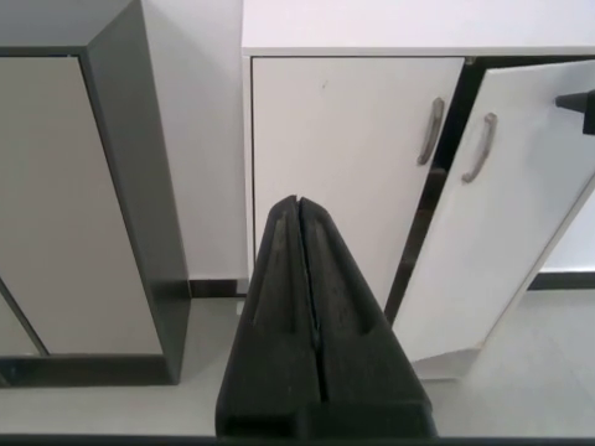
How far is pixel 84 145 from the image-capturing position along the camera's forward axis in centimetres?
48.7

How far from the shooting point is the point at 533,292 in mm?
1170

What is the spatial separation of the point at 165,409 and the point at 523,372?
2.750 feet

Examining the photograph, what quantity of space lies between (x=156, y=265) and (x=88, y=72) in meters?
0.37

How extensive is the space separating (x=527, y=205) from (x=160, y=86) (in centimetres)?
62.8

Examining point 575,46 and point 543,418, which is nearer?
point 575,46

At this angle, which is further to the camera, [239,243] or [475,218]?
[239,243]

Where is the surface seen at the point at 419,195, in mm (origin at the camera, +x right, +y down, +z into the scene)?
(170, -39, 603)

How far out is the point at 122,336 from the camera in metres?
0.76

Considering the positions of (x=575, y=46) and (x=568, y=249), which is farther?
(x=568, y=249)

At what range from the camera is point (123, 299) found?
68.5cm

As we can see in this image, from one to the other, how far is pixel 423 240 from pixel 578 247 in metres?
0.72

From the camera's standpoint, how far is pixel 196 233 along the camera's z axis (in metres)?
0.96

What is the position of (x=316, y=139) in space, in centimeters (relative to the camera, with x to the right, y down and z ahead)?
(2.1, -10.4, 51.8)

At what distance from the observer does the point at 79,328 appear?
0.73 metres

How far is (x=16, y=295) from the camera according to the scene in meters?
0.66

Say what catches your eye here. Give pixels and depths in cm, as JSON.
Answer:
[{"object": "ajar door", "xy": [527, 211], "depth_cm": 63.6}]

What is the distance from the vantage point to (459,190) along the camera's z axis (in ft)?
1.96
